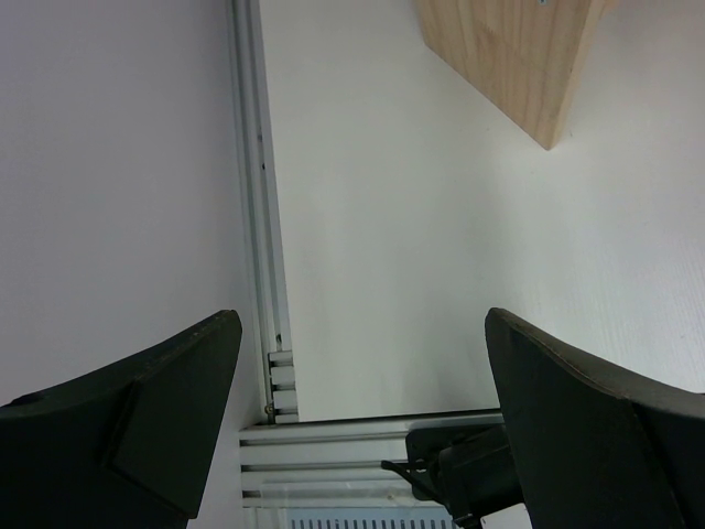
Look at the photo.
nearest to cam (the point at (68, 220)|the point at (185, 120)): the point at (68, 220)
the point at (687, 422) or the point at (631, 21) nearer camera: the point at (687, 422)
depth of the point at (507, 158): 18.5 inches
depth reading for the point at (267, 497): 20.0 inches
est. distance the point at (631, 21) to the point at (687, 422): 21.2 inches
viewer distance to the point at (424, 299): 18.9 inches
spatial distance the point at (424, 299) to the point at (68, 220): 13.7 inches
